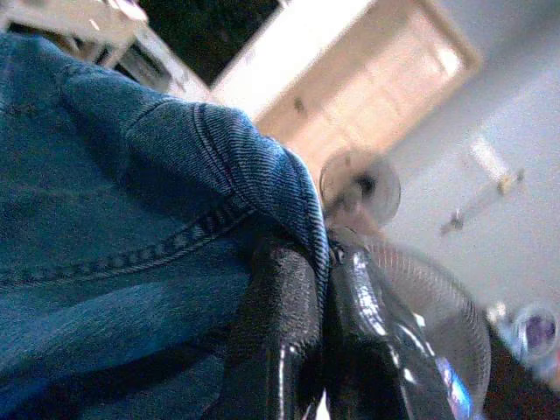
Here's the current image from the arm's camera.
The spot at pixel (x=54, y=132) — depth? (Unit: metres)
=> 0.137 m
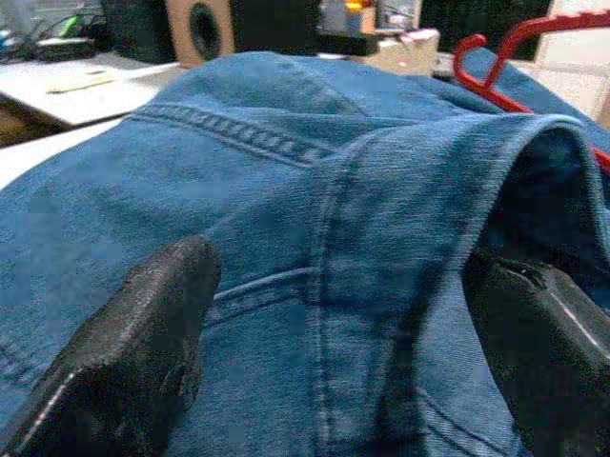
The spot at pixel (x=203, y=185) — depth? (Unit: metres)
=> 0.138 m
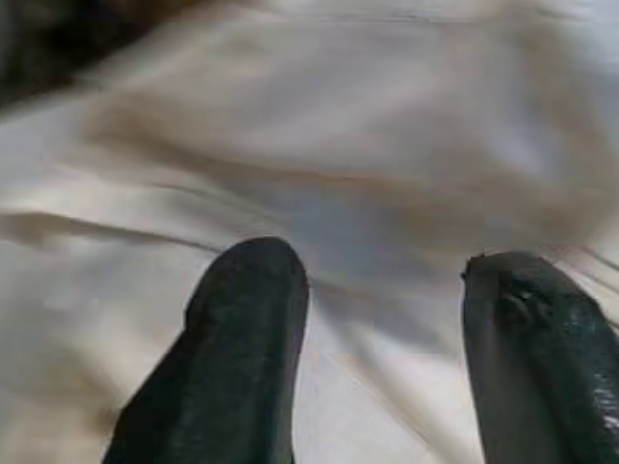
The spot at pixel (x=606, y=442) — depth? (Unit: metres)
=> 0.060 m
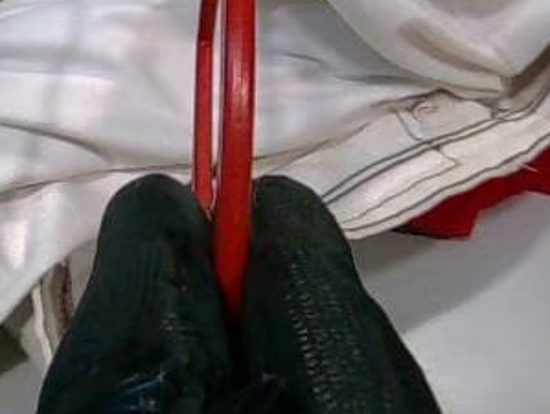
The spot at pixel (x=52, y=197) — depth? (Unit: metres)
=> 0.293 m
